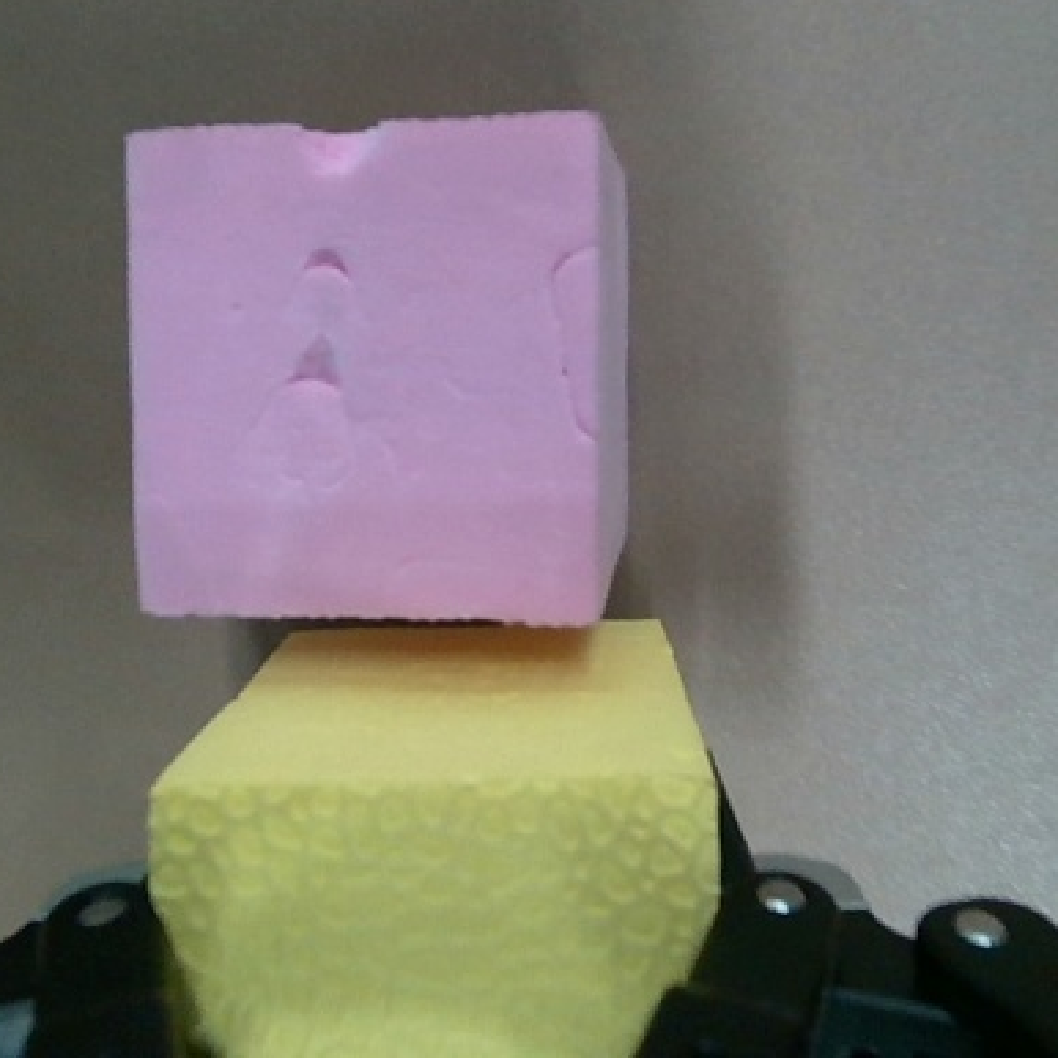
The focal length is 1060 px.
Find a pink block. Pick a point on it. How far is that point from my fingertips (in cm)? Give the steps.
Where the fingertips would meet: pixel (470, 790), depth: about 16.4 cm
Pink block: pixel (379, 316), depth: about 12.6 cm
Forward = object depth - fingertip depth = 12.6 - 16.4 = -3.8 cm
Right of the fingertips: about -0.8 cm
Down from the fingertips: about -7.0 cm
Distance = sqrt(forward^2 + right^2 + down^2) = sqrt((-3.8)^2 + (-0.8)^2 + (-7.0)^2) = 8.0 cm
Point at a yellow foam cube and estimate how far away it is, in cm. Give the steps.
Pixel: (434, 845)
Opposite edges: (152, 840), (716, 840)
Size in pixels = 716 - 152 = 564 px
True size: about 5.9 cm
Depth = focal length * true size / size in pixels = 1060 * 5.9 / 564 = 11.1 cm
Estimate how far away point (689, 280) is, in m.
0.18
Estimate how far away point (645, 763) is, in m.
0.11
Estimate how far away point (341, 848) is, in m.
0.11
